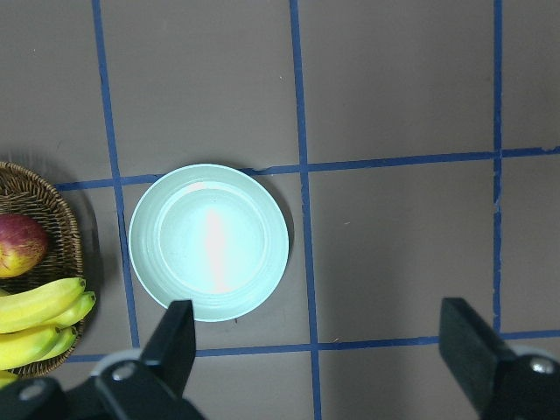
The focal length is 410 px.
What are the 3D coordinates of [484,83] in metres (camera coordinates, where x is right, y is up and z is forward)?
(0.237, 0.151, 0.492)

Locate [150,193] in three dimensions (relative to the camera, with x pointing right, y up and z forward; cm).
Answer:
(-16.6, 1.8, 49.7)

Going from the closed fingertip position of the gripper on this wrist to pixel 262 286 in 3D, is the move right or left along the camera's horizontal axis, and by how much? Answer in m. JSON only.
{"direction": "left", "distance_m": 0.042}

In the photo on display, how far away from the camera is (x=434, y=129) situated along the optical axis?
501mm

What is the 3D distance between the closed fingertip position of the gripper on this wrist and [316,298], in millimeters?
384

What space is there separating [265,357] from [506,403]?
49.6 centimetres

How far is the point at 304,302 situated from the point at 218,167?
0.675ft

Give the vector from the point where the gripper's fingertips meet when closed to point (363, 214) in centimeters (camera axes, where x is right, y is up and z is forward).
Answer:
(8.5, 3.1, 35.8)

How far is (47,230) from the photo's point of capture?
51.7cm

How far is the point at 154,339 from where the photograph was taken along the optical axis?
0.117 metres

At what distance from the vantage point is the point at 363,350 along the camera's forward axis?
0.541m

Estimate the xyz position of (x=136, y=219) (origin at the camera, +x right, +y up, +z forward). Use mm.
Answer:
(-184, -13, 503)

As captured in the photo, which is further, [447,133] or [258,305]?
[258,305]

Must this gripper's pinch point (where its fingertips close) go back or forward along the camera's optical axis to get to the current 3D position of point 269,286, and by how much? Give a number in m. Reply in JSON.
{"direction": "forward", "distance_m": 0.356}

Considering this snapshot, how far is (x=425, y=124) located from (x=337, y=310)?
0.260 m

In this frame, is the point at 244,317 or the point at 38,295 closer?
the point at 38,295

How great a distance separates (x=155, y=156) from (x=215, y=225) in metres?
0.115

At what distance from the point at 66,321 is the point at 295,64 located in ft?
1.323

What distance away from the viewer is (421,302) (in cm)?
53.1

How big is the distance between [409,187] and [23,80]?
497 mm

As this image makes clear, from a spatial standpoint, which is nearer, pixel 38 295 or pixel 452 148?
pixel 38 295

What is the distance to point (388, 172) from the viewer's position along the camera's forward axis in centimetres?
50.9

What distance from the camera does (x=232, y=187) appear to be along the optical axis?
505 mm

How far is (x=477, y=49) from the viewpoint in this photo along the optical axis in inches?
19.16

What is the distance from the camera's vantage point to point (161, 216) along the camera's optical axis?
1.685ft
